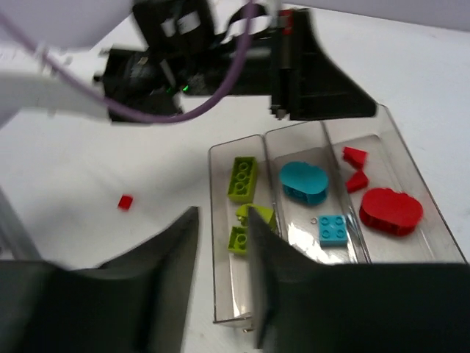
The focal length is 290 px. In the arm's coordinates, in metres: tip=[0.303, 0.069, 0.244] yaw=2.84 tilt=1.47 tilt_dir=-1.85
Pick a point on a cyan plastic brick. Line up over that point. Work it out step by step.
Cyan plastic brick: pixel (332, 226)
Going straight down, the gripper lands at: (286, 299)
Offset right in the picture ~ 0.065 m
Offset up in the picture ~ 0.074 m
Picture right, in the arm's axes = (cos(yaw), sin(yaw)) = (cos(2.84), sin(2.84)) = (-0.955, 0.297)
Picture up, in the arm's axes = (-sin(yaw), cos(yaw)) = (-0.297, -0.955)
Move = offset right * picture right + offset up * picture up = 0.065 * (-0.955, 0.297) + 0.074 * (-0.297, -0.955) = (-0.084, -0.051) m
Target = tip + move = (0.303, 0.069) + (-0.084, -0.051) = (0.219, 0.018) m
Length of the move = sqrt((-0.084)**2 + (-0.051)**2) = 0.098 m
Lined up before moving (within 0.02 m)? 0.098 >= 0.02, so no
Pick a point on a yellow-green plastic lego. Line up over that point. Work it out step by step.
Yellow-green plastic lego: pixel (242, 185)
Going straight down, the gripper lands at: (286, 299)
Offset right in the picture ~ -0.043 m
Offset up in the picture ~ 0.149 m
Picture right, in the arm's axes = (cos(yaw), sin(yaw)) = (cos(2.84), sin(2.84)) = (-0.955, 0.297)
Picture up, in the arm's axes = (-sin(yaw), cos(yaw)) = (-0.297, -0.955)
Move = offset right * picture right + offset up * picture up = -0.043 * (-0.955, 0.297) + 0.149 * (-0.297, -0.955) = (-0.003, -0.155) m
Target = tip + move = (0.303, 0.069) + (-0.003, -0.155) = (0.300, -0.086) m
Length of the move = sqrt((-0.003)**2 + (-0.155)**2) = 0.155 m
Lined up before moving (within 0.02 m)? 0.155 >= 0.02, so no
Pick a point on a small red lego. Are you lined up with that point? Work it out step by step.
Small red lego: pixel (356, 157)
Going straight down, the gripper lands at: (286, 299)
Offset right in the picture ~ 0.112 m
Offset up in the picture ~ 0.167 m
Picture right, in the arm's axes = (cos(yaw), sin(yaw)) = (cos(2.84), sin(2.84)) = (-0.955, 0.297)
Picture up, in the arm's axes = (-sin(yaw), cos(yaw)) = (-0.297, -0.955)
Move = offset right * picture right + offset up * picture up = 0.112 * (-0.955, 0.297) + 0.167 * (-0.297, -0.955) = (-0.157, -0.126) m
Target = tip + move = (0.303, 0.069) + (-0.157, -0.126) = (0.146, -0.057) m
Length of the move = sqrt((-0.157)**2 + (-0.126)**2) = 0.201 m
Lined up (within 0.02 m)? 0.201 >= 0.02, so no
